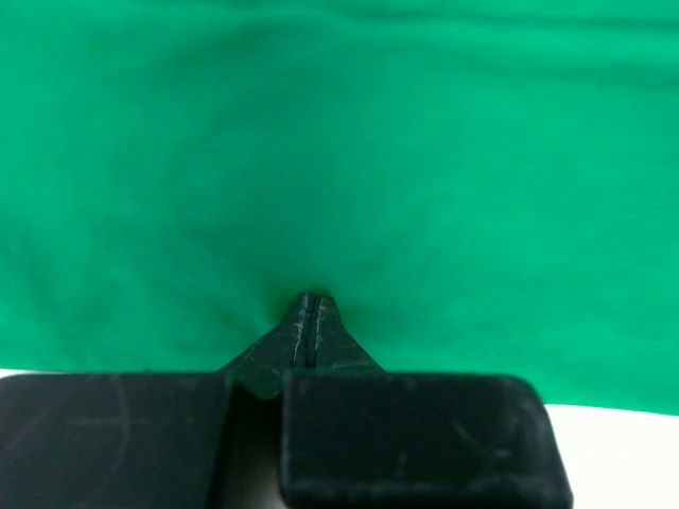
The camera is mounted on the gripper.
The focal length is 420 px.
Q1. camera to pixel (658, 198) distance pls
A1. 13.3 cm

Q2. Is pixel (136, 277) set back farther from the camera than pixel (202, 22)?
A2. yes

Q3. Camera distance of pixel (372, 230)?
A3. 14.1 cm

Q4. how far away is pixel (139, 366) from the camera in this shot
A4. 16.2 cm

Q5. Pixel (630, 118) nearer to the lens than pixel (645, 466)?
A5. yes

Q6. Give the 3D distance separating pixel (658, 198) and pixel (630, 118).
A6. 2.9 cm

Q7. Say how far pixel (202, 22) is from pixel (139, 366).
A7. 12.4 cm

